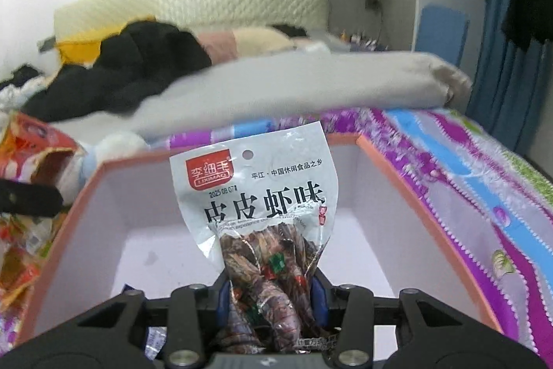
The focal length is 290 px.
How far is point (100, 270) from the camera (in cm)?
28.4
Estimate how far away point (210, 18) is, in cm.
146.6
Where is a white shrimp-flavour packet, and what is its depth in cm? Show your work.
Location: (250, 181)
Edge pixels: (182, 215), (337, 178)
Apparent size = √((337 − 182)² + (215 − 178)²) = 159 px
Actual size ≈ 9.8 cm
Distance from the camera = focal length × actual size / apparent size = 290 × 9.8 / 159 = 17.9 cm
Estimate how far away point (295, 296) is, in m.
0.121
